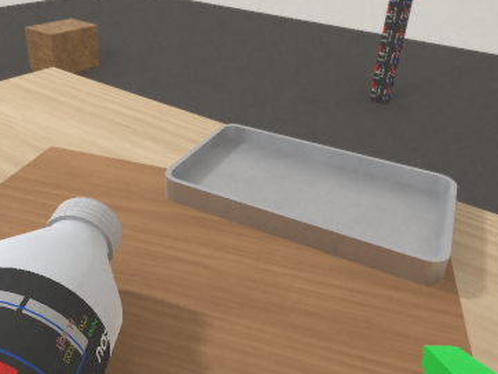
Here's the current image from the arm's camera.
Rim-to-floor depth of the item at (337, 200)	1 cm
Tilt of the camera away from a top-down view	58 deg
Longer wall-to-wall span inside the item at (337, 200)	15 cm
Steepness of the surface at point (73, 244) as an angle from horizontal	35 deg
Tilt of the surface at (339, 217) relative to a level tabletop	0 deg
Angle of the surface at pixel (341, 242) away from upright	1 deg
